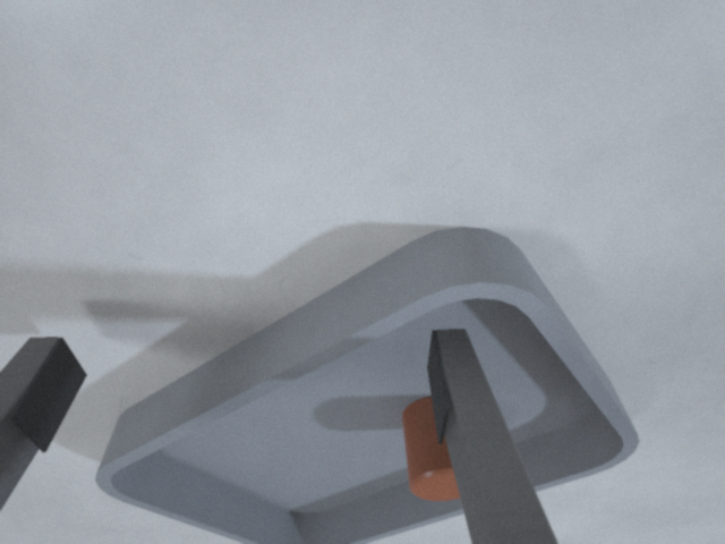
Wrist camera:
The direct distance between the cylinder @ column 427, row 455 and the tray @ column 354, row 406 works out to 37 mm.
From the look of it, the cylinder @ column 427, row 455 is 169 mm from the camera.
Of the spot at pixel column 685, row 303 and the tray @ column 354, row 406, the one nearer the lens is the spot at pixel column 685, row 303.
